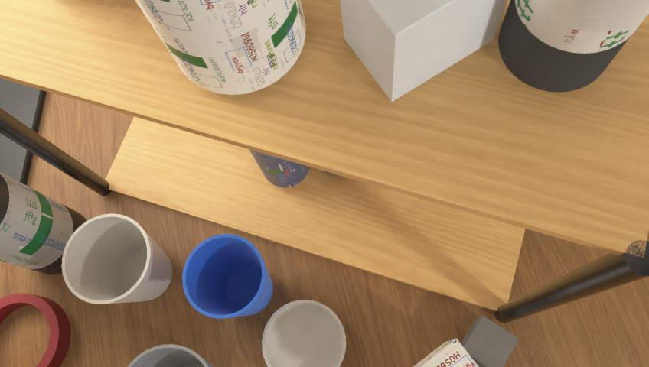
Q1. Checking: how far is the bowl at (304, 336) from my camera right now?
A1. 58 centimeters

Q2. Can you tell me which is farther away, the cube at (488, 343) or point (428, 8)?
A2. the cube at (488, 343)

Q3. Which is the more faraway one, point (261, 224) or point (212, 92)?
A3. point (261, 224)

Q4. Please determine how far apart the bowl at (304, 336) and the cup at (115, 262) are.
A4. 22 centimeters

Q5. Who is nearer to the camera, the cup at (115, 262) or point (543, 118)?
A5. point (543, 118)

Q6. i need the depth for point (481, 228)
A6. 59 centimeters

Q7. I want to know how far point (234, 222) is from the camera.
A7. 62 centimeters

